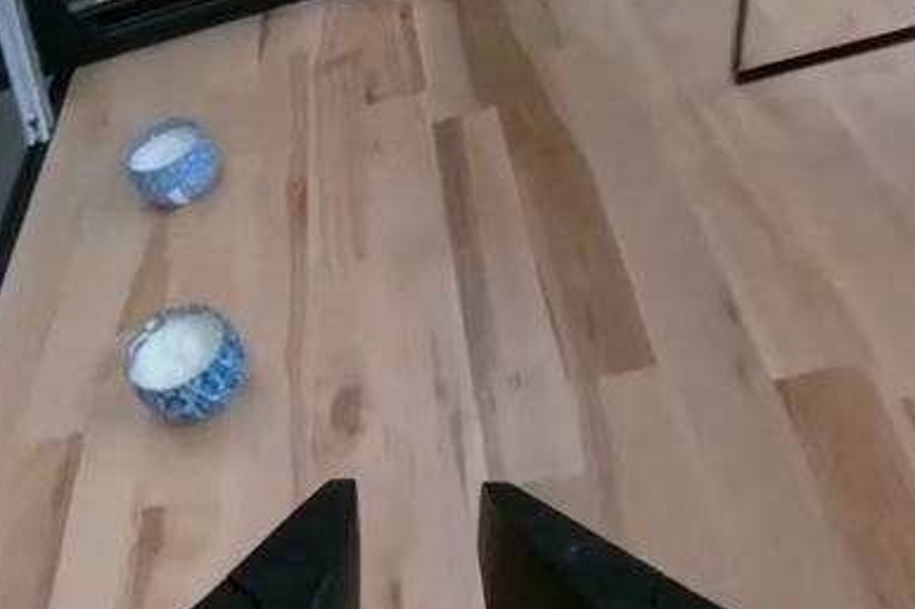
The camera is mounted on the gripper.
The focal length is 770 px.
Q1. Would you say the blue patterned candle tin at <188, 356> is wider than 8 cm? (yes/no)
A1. No

